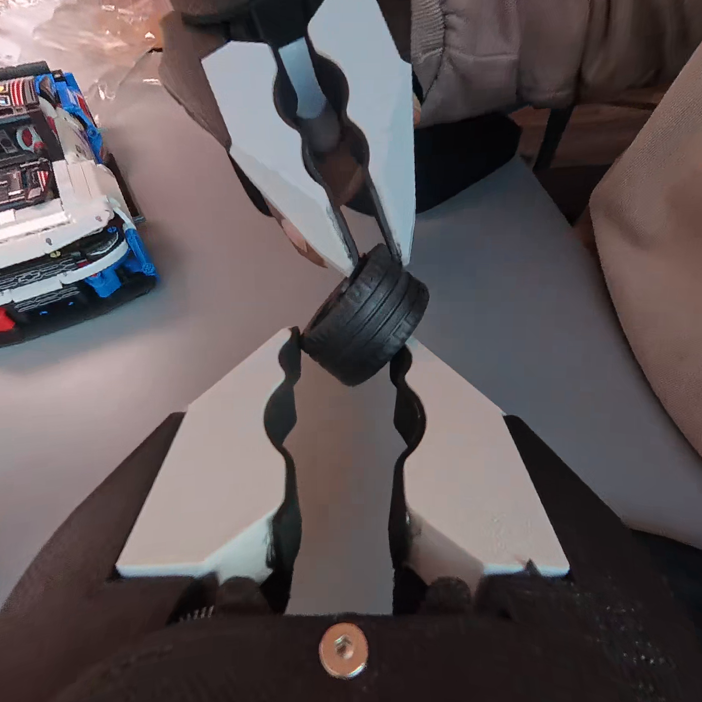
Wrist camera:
Query: pixel <687, 150> or pixel <383, 57> nearer to camera
Tell me briefly.
Result: Pixel <383, 57>, I think.
Query: I need to know if pixel <562, 389> is closer than 320 millimetres to the camera. Answer yes or no.
Result: yes
Query: Between pixel <126, 341> and pixel <4, 463>, which is further from where the shot was taken? Answer in a sentence.
Result: Pixel <126, 341> lies farther out.
Query: What depth does the camera see pixel <53, 209> at? Answer in a sentence.
Result: It's about 234 millimetres away.
Query: So how far away from us is pixel <231, 82> in this picture? Tell me briefly.
Result: Close to 147 millimetres.
Query: How distant is pixel <687, 150> from pixel <383, 57>? Tell me briefly.
Result: Estimated: 156 millimetres.
